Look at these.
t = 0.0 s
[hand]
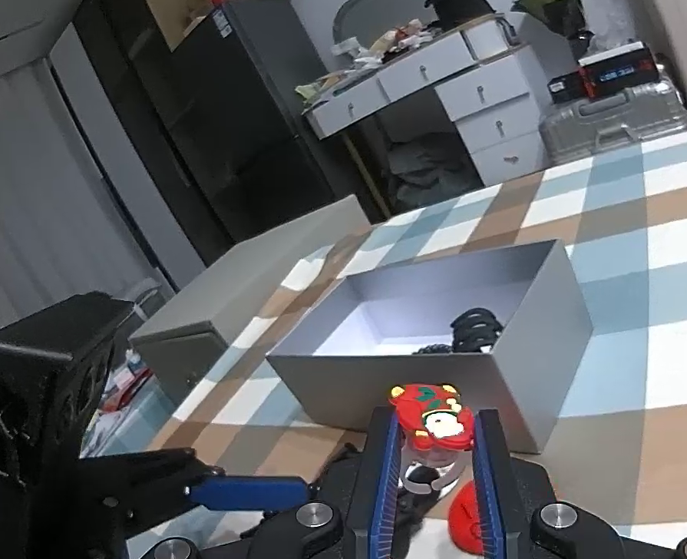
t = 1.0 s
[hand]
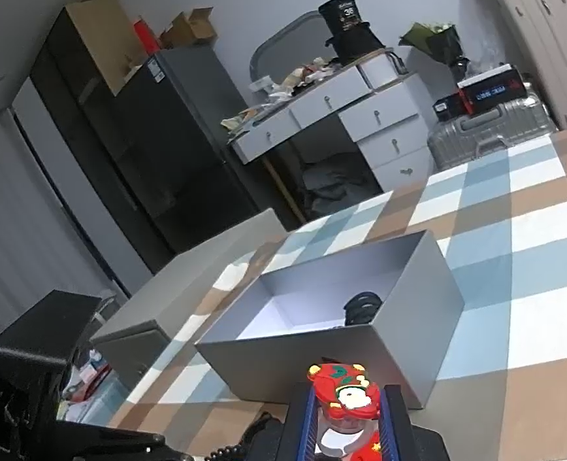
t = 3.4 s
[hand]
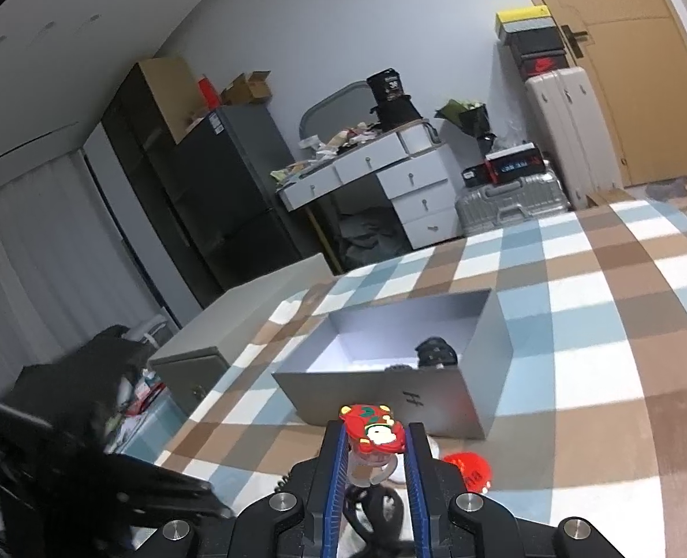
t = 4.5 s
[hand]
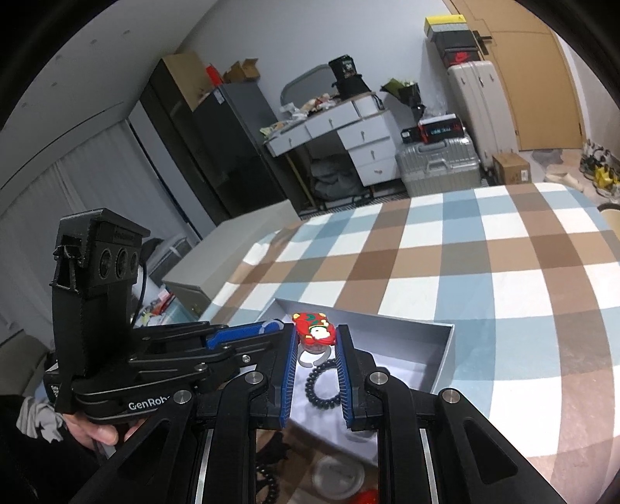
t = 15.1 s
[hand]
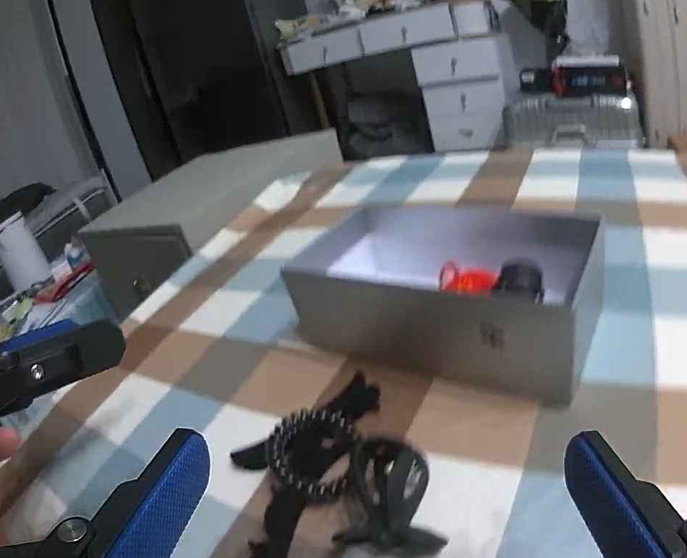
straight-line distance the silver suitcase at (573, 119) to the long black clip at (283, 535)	1.451 m.
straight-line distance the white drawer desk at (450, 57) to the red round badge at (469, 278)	1.573 m.
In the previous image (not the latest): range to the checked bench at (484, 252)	0.237 m.
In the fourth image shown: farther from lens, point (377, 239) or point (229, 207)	Point (229, 207).
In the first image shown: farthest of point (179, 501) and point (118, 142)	Point (118, 142).
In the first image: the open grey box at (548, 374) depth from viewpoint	0.207 m.
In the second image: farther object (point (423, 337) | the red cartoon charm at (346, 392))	Point (423, 337).
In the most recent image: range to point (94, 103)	2.636 m.
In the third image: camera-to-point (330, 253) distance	2.298 m.
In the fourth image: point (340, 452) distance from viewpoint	0.149 m.
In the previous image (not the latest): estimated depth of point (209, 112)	1.627 m.
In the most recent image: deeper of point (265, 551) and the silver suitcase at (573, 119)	The silver suitcase at (573, 119).
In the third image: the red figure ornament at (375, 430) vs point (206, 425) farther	Point (206, 425).
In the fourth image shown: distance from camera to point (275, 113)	1.923 m.
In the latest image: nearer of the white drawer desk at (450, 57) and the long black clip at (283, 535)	The long black clip.
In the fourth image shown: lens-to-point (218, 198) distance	2.470 m.
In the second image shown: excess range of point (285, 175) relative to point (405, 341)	2.140 m.
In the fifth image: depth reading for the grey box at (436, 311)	0.220 m.
